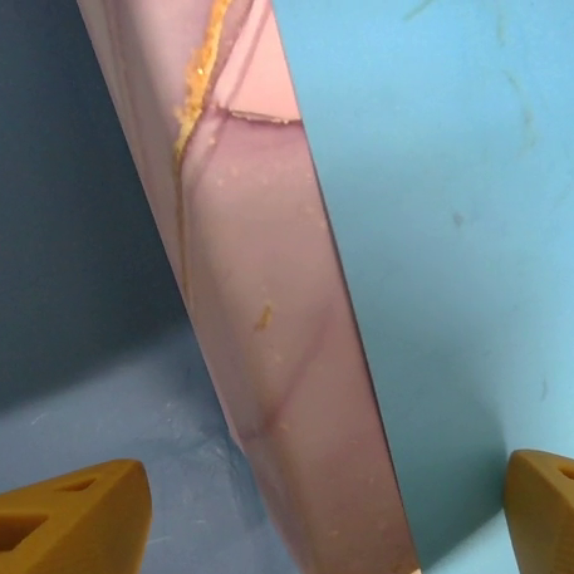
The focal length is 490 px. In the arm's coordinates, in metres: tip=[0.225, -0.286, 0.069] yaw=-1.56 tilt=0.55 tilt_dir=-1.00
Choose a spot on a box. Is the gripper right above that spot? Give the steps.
Box: at (280, 338)
Going straight down, the gripper lands at: (322, 477)
Offset right in the picture ≈ -0.015 m
Offset up in the picture ≈ 0.033 m
Picture right, in the arm's axes = (cos(yaw), sin(yaw)) = (cos(-1.56), sin(-1.56)) = (0.011, -1.000)
Picture up, in the arm's axes = (-sin(yaw), cos(yaw)) = (1.000, 0.011)
Move = offset right × picture right + offset up × picture up = -0.015 × (0.011, -1.000) + 0.033 × (1.000, 0.011) = (0.033, 0.015) m
New position = tip + move = (0.225, -0.286) + (0.033, 0.015) = (0.258, -0.271) m
Distance to move = √(0.033² + 0.015²) = 0.036 m
Lined up (within 0.02 m)? 0.036 ≥ 0.02, so no
